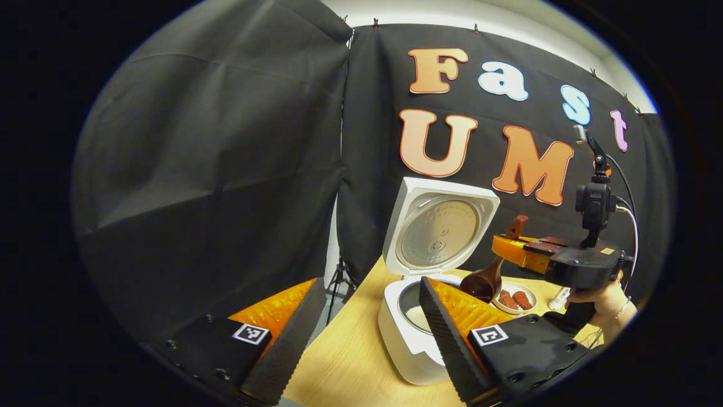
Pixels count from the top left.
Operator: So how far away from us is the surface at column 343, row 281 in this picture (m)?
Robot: It's 1.160 m away.
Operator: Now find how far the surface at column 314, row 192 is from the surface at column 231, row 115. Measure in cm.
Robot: About 49.6 cm.
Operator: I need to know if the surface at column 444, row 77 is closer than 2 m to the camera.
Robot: yes
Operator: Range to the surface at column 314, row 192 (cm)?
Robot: The camera is 82.5 cm from the surface at column 314, row 192.
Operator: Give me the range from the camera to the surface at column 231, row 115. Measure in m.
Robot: It's 0.392 m away.
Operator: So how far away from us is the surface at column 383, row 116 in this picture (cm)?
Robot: Maybe 88.3 cm.
